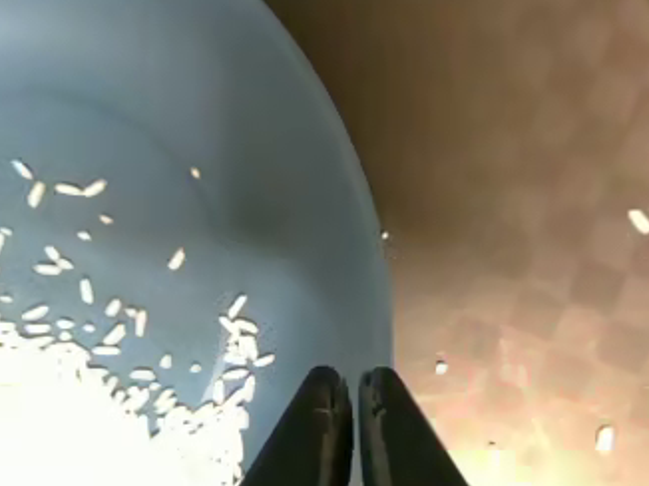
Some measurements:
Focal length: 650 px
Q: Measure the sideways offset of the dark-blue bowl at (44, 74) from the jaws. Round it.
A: 0.08 m to the left
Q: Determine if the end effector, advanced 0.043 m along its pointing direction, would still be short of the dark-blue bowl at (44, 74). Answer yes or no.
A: yes
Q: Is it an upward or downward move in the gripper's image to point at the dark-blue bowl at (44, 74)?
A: up
